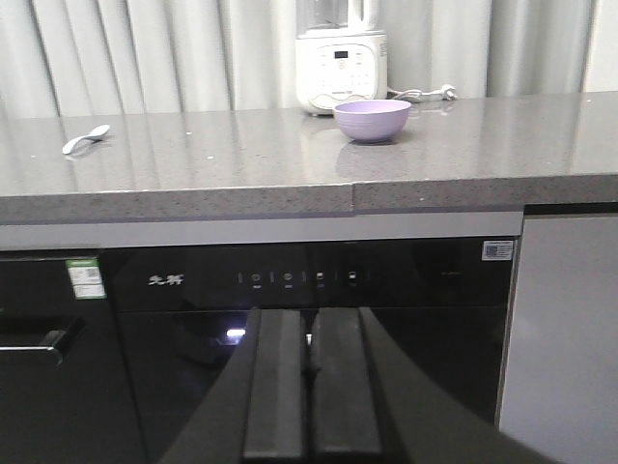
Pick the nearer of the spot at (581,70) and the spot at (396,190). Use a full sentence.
Of the spot at (581,70) and the spot at (396,190), the camera is closer to the spot at (396,190).
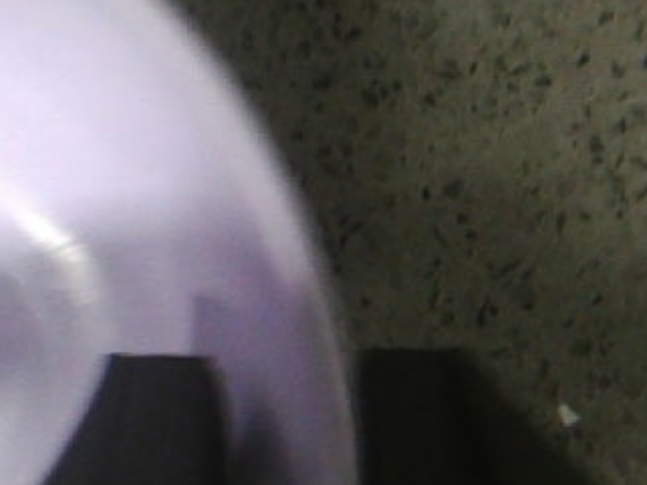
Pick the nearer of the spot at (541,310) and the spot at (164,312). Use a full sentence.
Of the spot at (541,310) and the spot at (164,312), the camera is closer to the spot at (164,312).
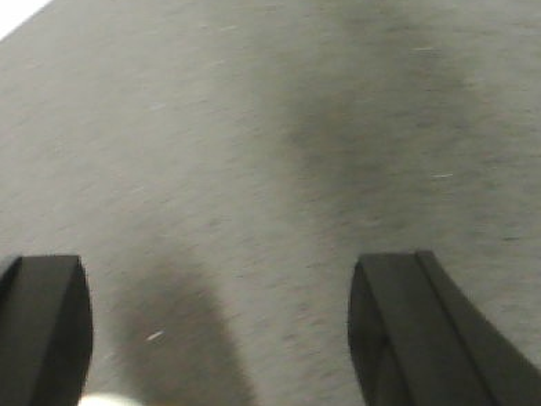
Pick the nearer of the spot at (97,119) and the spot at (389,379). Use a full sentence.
Of the spot at (97,119) and the spot at (389,379), the camera is closer to the spot at (389,379).
